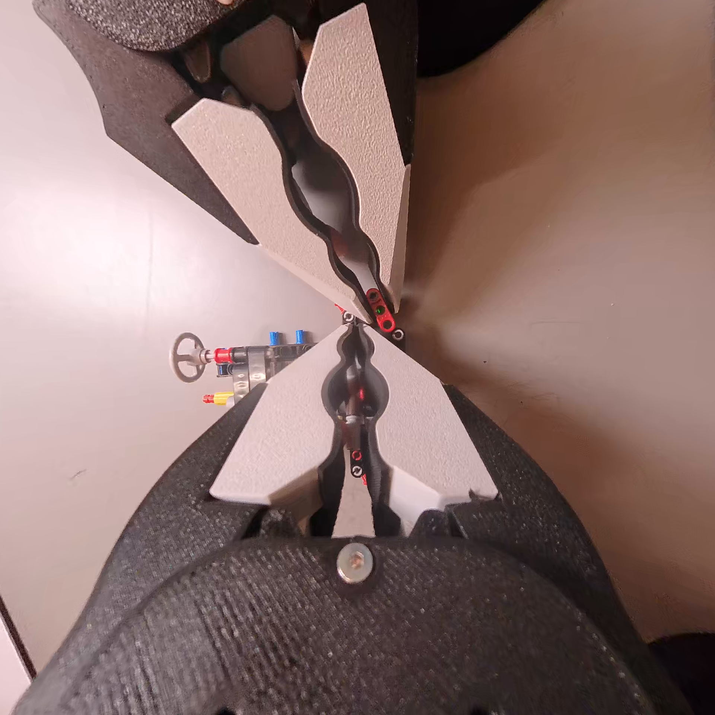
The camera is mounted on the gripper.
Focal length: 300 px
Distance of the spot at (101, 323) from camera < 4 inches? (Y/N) N
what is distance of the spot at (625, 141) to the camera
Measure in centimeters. 15.3
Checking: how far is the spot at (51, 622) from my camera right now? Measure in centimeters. 21.9
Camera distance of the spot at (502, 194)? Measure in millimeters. 162
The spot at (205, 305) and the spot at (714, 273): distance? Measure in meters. 0.280
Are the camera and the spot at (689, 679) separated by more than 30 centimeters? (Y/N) N
